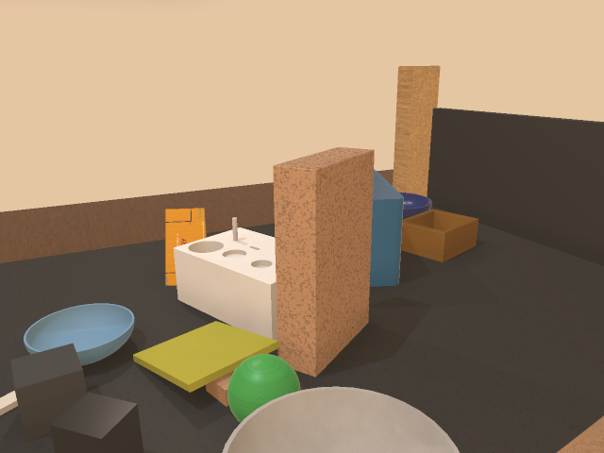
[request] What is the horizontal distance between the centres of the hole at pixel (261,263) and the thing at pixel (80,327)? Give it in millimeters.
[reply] 185
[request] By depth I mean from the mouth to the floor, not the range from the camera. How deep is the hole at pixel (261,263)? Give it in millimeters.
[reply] 7
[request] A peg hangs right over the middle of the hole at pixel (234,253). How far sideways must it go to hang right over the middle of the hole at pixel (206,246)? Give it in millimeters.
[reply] 45
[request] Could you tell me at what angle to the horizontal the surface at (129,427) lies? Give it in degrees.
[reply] 90
